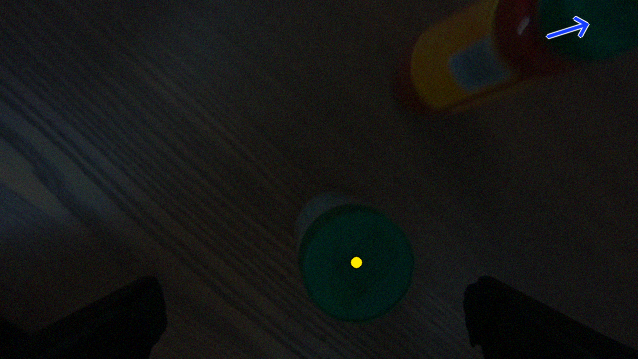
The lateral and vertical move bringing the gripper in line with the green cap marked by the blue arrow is 92 mm right and 72 mm up.
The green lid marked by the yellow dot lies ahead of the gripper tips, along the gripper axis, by 73 mm.
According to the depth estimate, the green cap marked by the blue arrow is 110 mm from the camera.
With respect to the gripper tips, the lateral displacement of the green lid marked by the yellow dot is 21 mm right.
